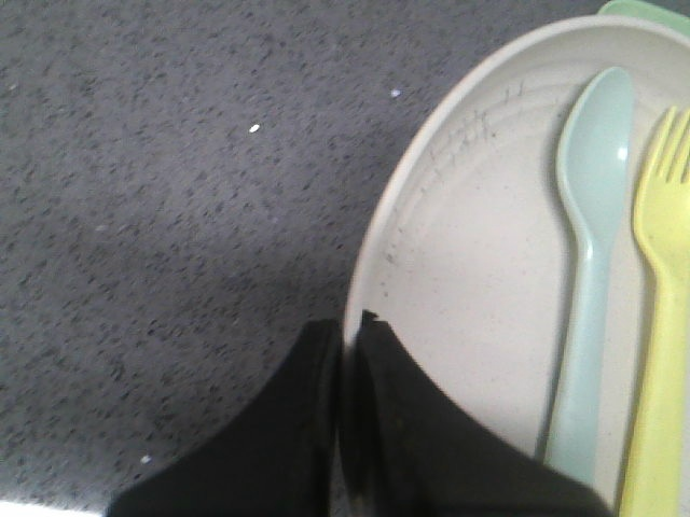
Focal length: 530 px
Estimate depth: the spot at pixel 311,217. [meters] 0.275 m.
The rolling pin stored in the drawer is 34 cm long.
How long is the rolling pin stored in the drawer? The rolling pin is 34 cm long.
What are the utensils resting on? A pale round plate
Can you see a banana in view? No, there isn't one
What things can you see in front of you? A pale plate, a light blue spoon, a yellow fork, part of a green object and a dark speckled surface.
